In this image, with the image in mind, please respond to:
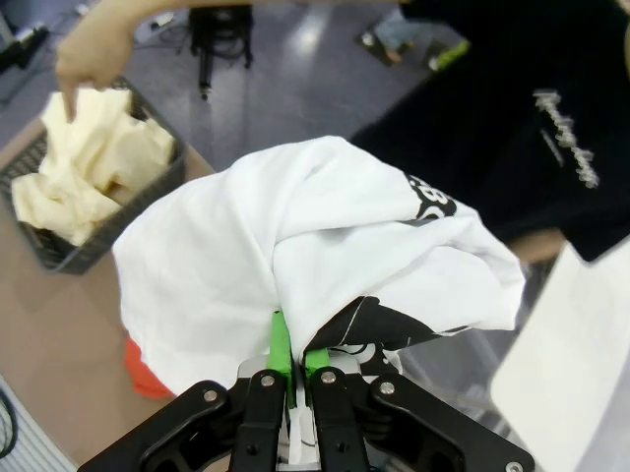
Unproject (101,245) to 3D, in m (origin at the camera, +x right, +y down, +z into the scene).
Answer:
(-0.351, 0.002, 0.520)

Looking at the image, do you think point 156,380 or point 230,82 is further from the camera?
point 230,82

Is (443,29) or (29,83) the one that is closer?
(29,83)

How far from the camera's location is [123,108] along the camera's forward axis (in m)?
0.491

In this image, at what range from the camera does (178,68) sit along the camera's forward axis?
1587 millimetres

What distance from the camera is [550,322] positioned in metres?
0.815

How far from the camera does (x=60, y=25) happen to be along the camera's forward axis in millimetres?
1440

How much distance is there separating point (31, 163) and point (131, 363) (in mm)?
393

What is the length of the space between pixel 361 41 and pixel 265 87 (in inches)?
28.37

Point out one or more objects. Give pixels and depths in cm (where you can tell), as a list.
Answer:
- pale yellow garment (84, 167): 43.2 cm
- white garment (267, 256)

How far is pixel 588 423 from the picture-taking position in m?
0.794

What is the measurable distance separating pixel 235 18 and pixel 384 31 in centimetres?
84.8

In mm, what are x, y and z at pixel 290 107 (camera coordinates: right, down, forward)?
(-121, -680, 1701)

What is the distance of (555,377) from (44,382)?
3.941 ft

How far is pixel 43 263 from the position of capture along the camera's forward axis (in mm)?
433

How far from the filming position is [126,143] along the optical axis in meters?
0.483

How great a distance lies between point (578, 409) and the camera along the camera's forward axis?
0.791 m

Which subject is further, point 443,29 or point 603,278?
point 443,29
